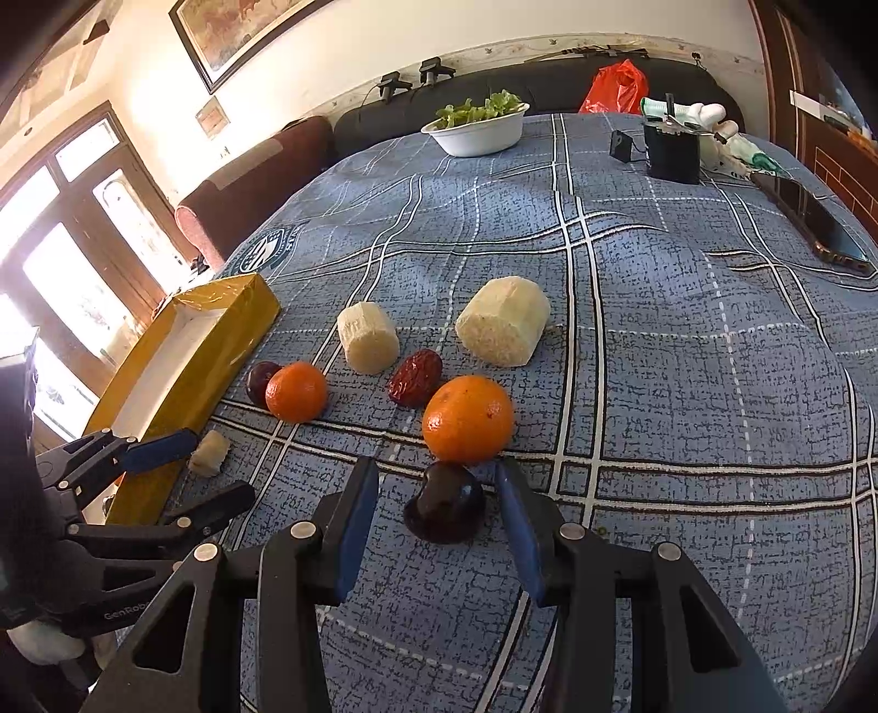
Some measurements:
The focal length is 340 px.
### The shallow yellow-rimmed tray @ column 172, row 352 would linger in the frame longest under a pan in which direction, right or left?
Left.

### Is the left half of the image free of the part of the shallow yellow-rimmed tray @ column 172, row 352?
No.

